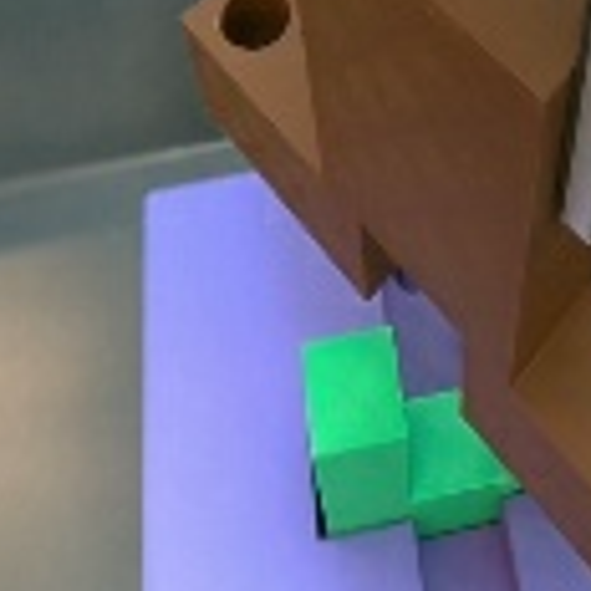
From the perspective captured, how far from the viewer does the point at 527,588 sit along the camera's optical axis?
27.5cm

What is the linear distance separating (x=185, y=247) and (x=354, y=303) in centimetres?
7.6

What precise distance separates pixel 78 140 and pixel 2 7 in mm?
64

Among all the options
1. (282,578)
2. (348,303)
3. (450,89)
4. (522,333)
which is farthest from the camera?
(348,303)

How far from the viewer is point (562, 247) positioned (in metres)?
0.142

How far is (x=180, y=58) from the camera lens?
41.3cm

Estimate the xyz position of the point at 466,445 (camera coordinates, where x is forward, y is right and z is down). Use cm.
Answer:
(28.9, 6.3, 4.1)

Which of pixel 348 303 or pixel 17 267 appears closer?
pixel 348 303

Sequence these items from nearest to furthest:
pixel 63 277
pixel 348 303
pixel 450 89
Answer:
1. pixel 450 89
2. pixel 348 303
3. pixel 63 277

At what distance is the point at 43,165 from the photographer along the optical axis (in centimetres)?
44.2

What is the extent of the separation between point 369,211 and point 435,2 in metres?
0.063

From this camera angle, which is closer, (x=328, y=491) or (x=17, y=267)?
(x=328, y=491)

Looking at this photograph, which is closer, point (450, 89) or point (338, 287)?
point (450, 89)

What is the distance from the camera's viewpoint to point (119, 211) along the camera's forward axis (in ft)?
1.411

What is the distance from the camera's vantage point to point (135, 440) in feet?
1.240

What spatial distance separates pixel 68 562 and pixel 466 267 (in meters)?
0.261

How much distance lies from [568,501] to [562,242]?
0.159 ft

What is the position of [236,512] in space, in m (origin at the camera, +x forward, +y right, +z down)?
(0.301, -0.020, 0.059)

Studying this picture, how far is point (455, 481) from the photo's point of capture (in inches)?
11.18

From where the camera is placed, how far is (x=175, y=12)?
40.0cm

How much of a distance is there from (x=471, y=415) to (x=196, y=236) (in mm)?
189

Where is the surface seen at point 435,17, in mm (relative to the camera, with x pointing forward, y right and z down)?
(116, 21, -31)

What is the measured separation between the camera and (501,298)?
0.470ft
